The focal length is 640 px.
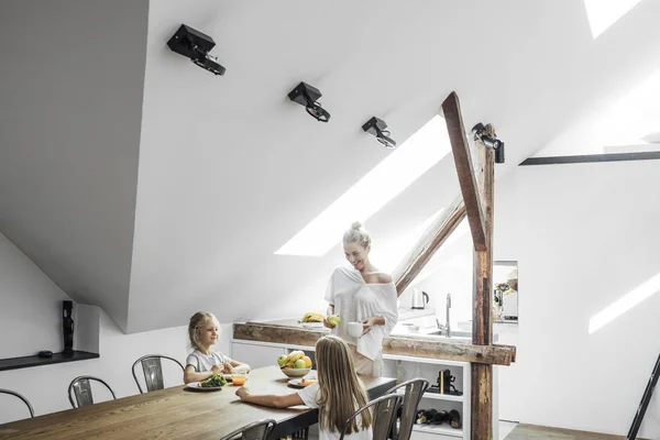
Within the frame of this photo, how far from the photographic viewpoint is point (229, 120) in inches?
114

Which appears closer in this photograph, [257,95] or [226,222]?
[257,95]

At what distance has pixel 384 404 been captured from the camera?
2.91 m

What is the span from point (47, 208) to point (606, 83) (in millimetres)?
4739

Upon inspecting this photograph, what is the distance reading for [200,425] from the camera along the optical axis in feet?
8.63

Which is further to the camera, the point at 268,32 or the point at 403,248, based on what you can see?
the point at 403,248

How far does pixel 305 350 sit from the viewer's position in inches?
199

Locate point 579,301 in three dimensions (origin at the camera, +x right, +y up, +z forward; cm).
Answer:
(246, -81, 630)

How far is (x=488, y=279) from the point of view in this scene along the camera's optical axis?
4.95m

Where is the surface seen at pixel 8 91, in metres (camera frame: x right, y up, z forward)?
(-1.35, 0.54, 2.68)

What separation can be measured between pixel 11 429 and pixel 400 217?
3.95m

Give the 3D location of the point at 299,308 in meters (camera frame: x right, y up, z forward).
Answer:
(-0.29, -0.86, 6.20)

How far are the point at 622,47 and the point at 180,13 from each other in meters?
4.01

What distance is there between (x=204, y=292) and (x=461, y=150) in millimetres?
2060

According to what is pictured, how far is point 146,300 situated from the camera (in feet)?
13.5

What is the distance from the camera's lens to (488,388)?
14.7 feet

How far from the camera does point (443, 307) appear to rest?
708 centimetres

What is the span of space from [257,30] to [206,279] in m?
2.18

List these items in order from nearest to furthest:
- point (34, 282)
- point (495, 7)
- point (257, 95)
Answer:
point (257, 95)
point (495, 7)
point (34, 282)

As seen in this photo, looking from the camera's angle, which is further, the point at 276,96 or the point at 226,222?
the point at 226,222

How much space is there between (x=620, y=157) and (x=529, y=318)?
1812mm

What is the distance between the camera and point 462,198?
17.1 ft

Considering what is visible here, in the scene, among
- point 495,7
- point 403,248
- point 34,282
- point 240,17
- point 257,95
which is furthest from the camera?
point 403,248
